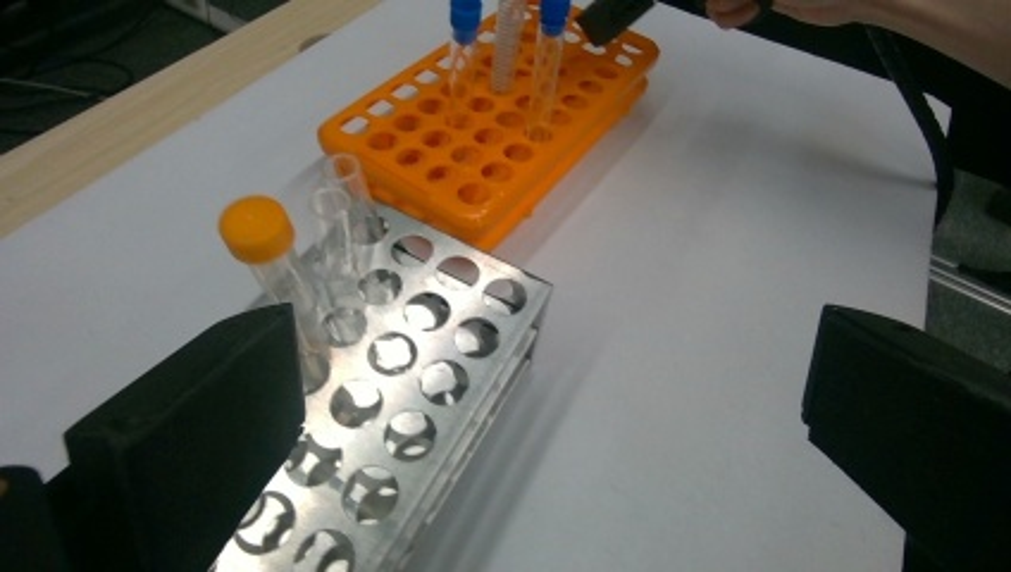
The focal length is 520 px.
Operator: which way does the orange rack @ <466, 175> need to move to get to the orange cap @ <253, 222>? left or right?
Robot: Left
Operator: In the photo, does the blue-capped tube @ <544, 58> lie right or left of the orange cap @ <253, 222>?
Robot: Right
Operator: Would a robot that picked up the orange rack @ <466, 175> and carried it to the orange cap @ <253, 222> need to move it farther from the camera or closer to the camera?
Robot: Closer
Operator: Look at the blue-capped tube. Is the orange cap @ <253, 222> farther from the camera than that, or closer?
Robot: Closer
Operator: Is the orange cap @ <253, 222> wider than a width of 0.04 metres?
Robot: No
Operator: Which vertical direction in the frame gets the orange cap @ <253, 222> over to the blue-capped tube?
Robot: Up
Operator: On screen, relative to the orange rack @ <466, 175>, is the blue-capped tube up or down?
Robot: Up
